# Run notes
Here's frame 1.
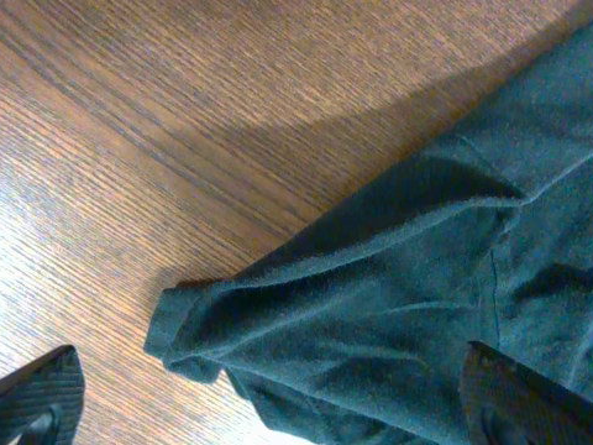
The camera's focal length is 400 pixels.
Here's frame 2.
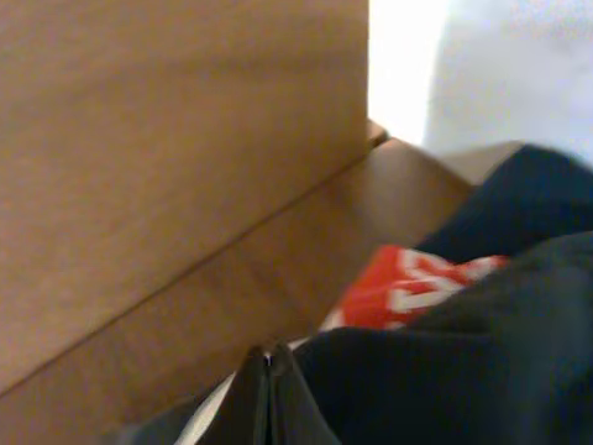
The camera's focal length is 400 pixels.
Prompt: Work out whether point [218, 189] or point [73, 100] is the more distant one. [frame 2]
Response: point [218, 189]

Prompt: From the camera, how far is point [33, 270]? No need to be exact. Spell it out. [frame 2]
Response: two hundred two millimetres

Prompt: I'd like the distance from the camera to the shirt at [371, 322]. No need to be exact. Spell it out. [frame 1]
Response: one hundred eighty-four millimetres

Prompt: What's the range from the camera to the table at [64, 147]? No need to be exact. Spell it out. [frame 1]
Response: one hundred sixty-two millimetres

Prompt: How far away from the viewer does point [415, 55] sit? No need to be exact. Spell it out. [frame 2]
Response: two hundred sixty-two millimetres

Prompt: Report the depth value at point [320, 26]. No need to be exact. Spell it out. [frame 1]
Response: one hundred sixty-seven millimetres

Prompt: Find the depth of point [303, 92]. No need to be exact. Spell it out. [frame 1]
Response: one hundred seventy millimetres

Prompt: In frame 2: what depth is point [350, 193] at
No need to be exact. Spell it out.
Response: two hundred ninety-three millimetres

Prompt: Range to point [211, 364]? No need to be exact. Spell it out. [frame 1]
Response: one hundred seventy-seven millimetres

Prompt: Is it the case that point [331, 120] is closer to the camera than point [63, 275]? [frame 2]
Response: no

